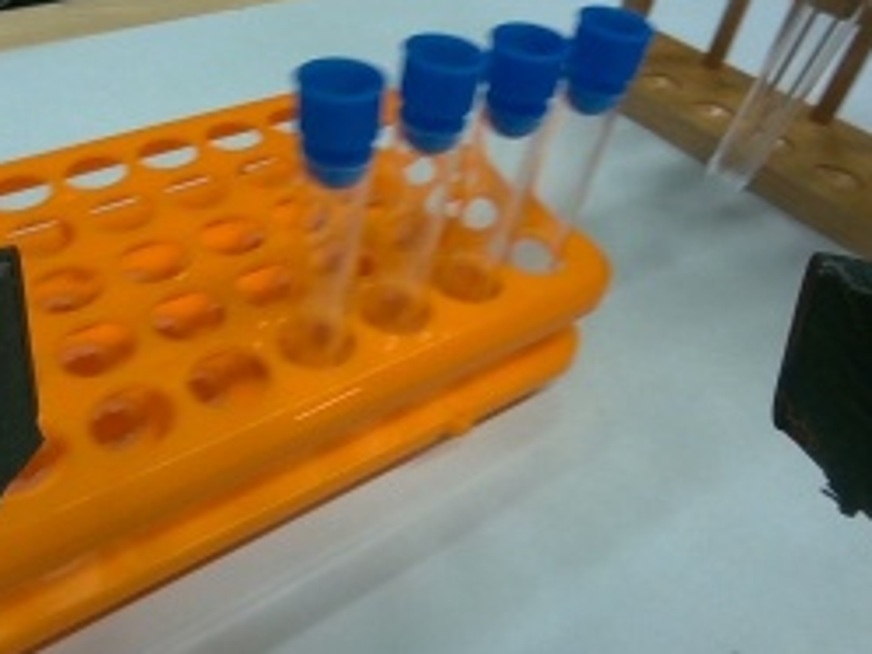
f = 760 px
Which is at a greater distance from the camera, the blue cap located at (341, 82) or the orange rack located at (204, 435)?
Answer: Looking at the blue cap located at (341, 82) and the orange rack located at (204, 435), the one further back is the orange rack.
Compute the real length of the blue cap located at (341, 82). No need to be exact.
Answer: The overall length of the blue cap located at (341, 82) works out to 2 centimetres.
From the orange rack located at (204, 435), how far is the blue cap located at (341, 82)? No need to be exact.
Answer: The estimated distance from the blue cap located at (341, 82) to the orange rack located at (204, 435) is 8 centimetres.
